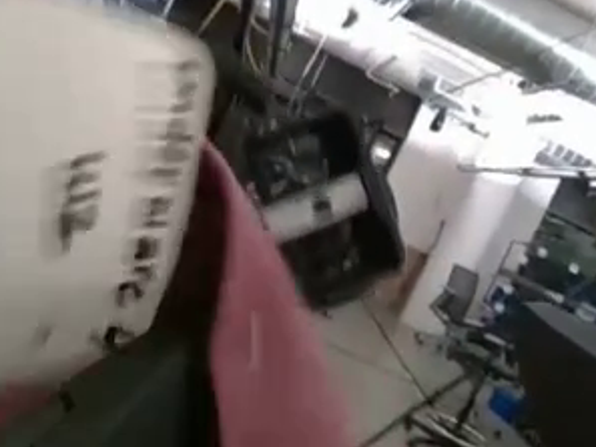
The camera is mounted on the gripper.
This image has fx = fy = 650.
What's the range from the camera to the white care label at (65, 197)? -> approx. 8.3 centimetres
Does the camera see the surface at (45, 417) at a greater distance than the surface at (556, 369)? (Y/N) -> N
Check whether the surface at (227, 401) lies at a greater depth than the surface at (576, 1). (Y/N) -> N
